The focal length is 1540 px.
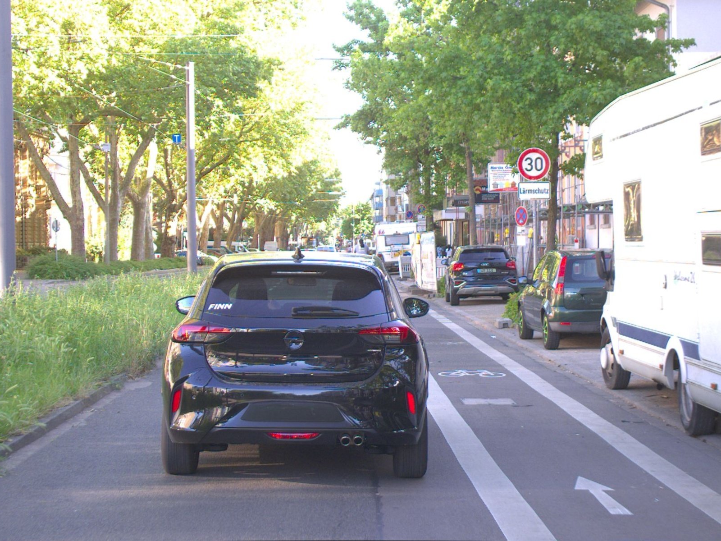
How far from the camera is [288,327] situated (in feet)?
30.0

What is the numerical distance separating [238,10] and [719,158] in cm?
6706

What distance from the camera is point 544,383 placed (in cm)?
1799

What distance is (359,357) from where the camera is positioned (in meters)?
9.05

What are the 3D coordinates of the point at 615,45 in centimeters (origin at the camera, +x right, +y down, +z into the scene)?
(482, -421, 2915)

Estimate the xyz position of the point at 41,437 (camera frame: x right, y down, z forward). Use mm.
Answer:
(-2426, 1263, 11738)

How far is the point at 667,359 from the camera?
1316cm

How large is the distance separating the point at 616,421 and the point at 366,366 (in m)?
5.86

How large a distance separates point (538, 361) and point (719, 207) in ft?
34.4

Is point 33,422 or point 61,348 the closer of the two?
point 33,422

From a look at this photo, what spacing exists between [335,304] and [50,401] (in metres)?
4.30

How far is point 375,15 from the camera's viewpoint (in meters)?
65.6

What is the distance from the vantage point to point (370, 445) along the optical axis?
29.2 ft

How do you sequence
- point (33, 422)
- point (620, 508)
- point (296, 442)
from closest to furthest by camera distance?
point (296, 442)
point (620, 508)
point (33, 422)

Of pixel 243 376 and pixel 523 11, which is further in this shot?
pixel 523 11

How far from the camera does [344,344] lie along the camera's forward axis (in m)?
9.05

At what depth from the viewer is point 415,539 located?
8402mm

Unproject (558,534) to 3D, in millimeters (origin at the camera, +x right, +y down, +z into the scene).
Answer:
(1106, 1465, 8646)

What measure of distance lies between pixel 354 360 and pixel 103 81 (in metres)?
68.1

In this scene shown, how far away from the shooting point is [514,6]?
2809 centimetres

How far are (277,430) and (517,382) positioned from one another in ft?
30.9

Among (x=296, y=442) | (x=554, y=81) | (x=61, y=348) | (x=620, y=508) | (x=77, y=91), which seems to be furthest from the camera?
(x=77, y=91)

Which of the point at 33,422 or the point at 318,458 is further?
the point at 33,422
